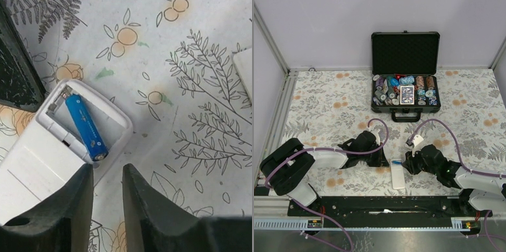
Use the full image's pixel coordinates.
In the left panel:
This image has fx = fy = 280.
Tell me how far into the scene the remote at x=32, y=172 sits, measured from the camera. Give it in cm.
16.0 centimetres.
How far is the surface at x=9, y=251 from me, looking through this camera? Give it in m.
0.037 metres.
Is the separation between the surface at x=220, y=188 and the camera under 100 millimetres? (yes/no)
No.
